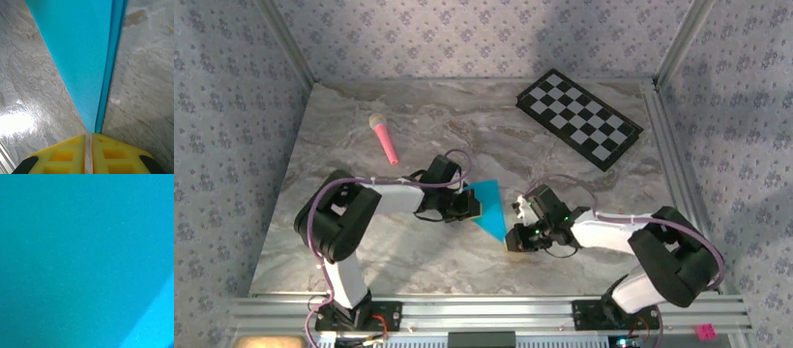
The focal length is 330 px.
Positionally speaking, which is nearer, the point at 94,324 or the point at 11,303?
the point at 11,303

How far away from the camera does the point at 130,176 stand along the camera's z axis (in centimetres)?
9.0

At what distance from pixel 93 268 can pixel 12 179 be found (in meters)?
0.03

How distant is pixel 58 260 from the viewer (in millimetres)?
78

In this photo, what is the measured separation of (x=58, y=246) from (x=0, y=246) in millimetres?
16

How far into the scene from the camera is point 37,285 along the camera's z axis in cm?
7.4

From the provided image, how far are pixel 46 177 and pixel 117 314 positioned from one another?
0.153 ft

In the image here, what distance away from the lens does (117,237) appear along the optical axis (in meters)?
0.09

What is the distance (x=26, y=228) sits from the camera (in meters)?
0.07

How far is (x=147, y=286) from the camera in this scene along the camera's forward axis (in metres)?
0.11

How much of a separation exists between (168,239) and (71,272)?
43 mm

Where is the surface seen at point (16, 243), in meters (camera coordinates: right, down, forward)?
(-0.015, -0.004, 0.068)

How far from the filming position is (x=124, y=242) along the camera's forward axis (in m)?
0.09

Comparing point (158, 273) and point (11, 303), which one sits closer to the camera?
point (11, 303)

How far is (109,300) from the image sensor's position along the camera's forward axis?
0.09 meters

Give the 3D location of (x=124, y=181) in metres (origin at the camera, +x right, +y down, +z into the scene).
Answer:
(0.010, -0.021, 0.089)

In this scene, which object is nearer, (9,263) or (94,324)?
(9,263)

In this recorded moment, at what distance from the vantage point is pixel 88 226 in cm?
8.3

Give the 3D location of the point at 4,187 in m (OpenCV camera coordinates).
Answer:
(-0.016, -0.014, 0.064)
